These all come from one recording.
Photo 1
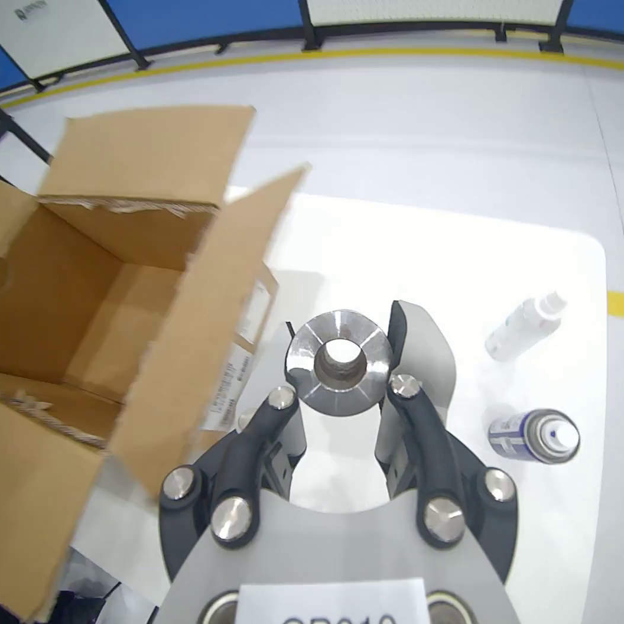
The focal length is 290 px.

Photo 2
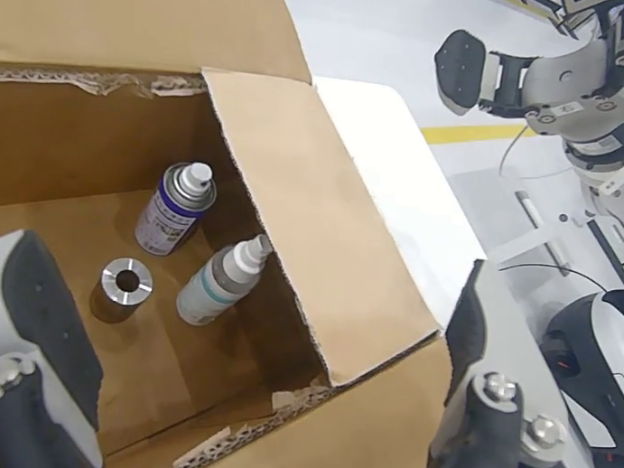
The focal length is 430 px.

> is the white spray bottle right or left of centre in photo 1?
Right
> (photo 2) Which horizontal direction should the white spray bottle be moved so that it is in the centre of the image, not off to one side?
Right
